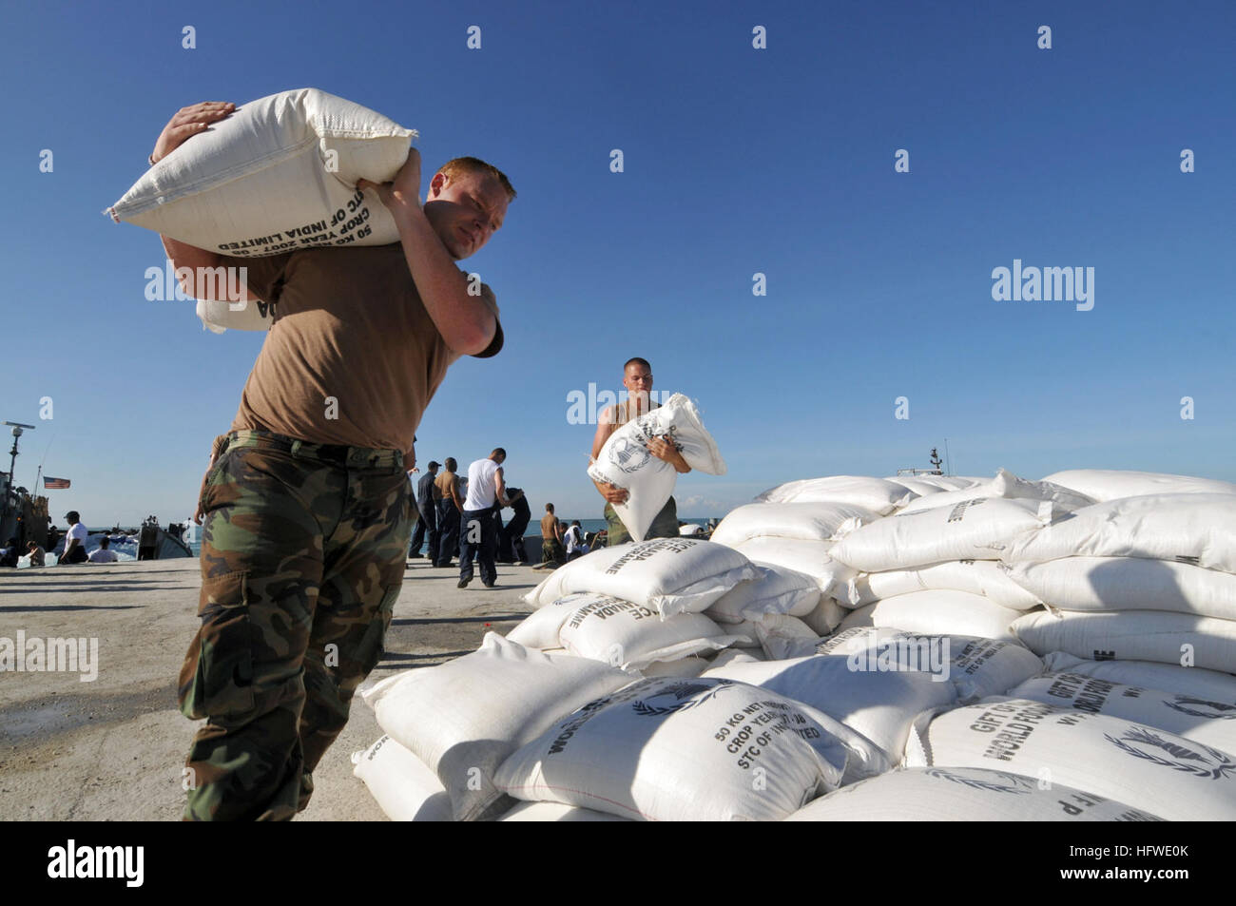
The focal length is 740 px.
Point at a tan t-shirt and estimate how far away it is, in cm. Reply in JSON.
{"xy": [344, 347], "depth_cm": 165.5}
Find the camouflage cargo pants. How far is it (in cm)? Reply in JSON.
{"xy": [287, 613], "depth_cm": 150.5}
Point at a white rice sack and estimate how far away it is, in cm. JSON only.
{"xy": [964, 801], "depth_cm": 135.3}
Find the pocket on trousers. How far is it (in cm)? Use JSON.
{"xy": [221, 653], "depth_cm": 142.9}
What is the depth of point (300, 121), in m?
1.652
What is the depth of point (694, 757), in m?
1.680
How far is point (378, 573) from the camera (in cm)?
175.5
